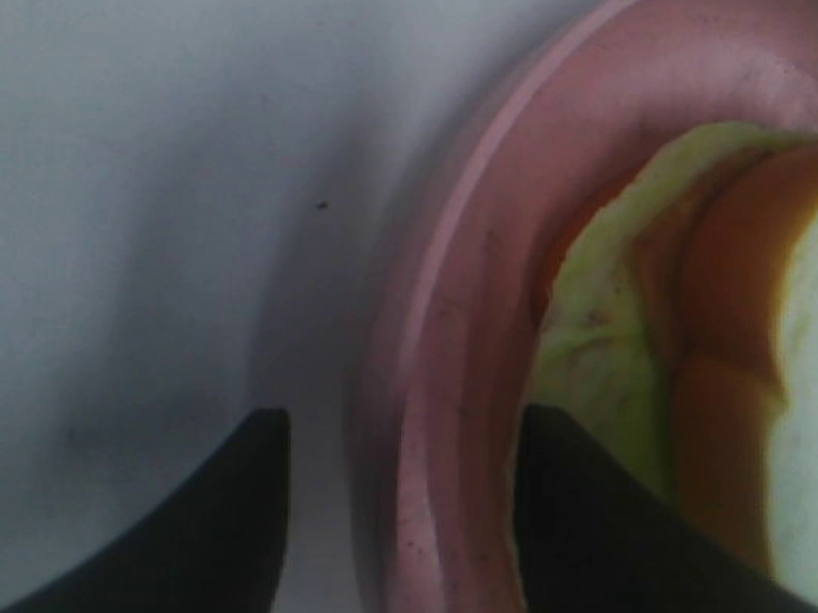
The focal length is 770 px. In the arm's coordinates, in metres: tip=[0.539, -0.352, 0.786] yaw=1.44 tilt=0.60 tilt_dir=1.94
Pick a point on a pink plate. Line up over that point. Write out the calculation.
Pink plate: pixel (773, 36)
Where the gripper would land: (389, 454)
Error right in the image ~ 0.106 m
Error up in the image ~ 0.078 m
Image right, in the arm's axes = (cos(yaw), sin(yaw)) = (cos(1.44), sin(1.44)) = (0.130, 0.991)
Image up, in the arm's axes = (-sin(yaw), cos(yaw)) = (-0.991, 0.130)
Move = error right * image right + error up * image up = 0.106 * (0.130, 0.991) + 0.078 * (-0.991, 0.130) = (-0.064, 0.115) m
New position = tip + move = (0.539, -0.352) + (-0.064, 0.115) = (0.475, -0.237) m
Distance to move = sqrt((-0.064)**2 + 0.115**2) = 0.132 m
Lined up before the move (within 0.02 m)? 0.132 >= 0.02, so no
